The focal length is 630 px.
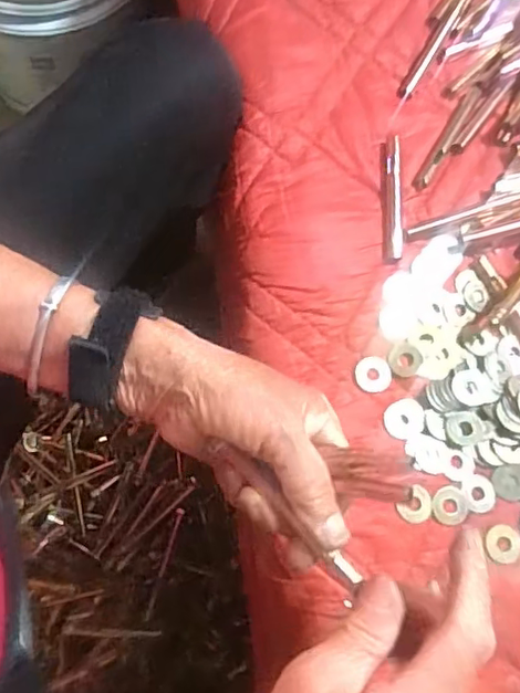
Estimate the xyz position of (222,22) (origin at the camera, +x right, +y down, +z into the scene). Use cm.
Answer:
(-2.9, -24.6, 45.4)

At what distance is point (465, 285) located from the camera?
43.7 centimetres

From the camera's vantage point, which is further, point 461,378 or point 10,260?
point 461,378

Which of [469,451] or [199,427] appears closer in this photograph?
[199,427]

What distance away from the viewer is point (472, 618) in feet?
0.910

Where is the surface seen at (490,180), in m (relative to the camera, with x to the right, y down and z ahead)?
(0.162, -0.121, 0.459)

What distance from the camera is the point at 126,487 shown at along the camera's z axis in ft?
2.104

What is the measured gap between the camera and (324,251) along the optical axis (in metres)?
0.422

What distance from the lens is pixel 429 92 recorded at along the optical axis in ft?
1.515

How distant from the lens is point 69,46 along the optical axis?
690 millimetres

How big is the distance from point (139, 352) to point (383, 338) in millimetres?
174

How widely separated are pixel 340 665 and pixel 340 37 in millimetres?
407

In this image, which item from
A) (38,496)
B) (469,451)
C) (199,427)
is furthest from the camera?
(38,496)

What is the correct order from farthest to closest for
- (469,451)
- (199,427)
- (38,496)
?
1. (38,496)
2. (469,451)
3. (199,427)

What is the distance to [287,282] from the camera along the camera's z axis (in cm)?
41.7

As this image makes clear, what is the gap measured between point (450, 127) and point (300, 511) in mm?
304

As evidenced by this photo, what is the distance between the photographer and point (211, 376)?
0.316m

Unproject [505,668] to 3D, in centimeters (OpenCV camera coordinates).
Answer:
(13.6, 18.0, 39.4)

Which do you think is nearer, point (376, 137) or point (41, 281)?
point (41, 281)

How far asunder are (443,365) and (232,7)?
0.301 metres

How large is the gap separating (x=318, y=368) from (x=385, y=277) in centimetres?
7.8

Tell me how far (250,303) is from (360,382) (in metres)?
0.087

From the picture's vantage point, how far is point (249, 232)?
1.398 ft
